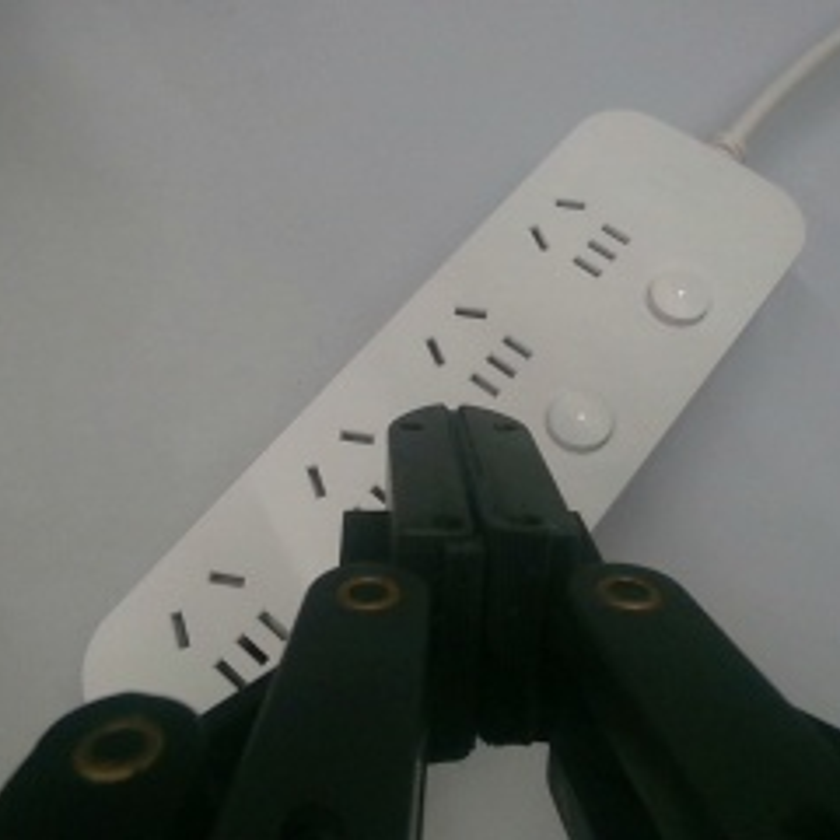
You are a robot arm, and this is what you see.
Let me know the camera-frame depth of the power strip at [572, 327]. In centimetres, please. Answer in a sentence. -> The power strip at [572, 327] sits 18.4 centimetres from the camera.
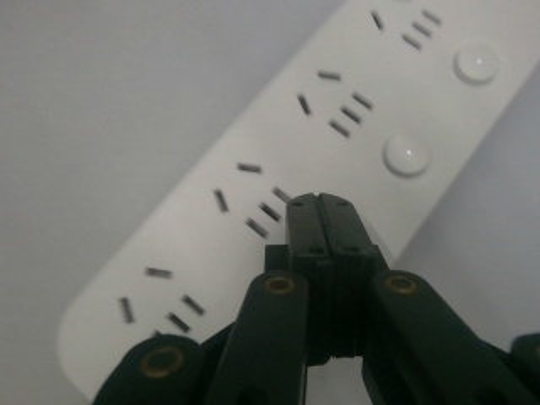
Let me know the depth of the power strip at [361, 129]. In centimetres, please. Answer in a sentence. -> The power strip at [361, 129] sits 12.1 centimetres from the camera.
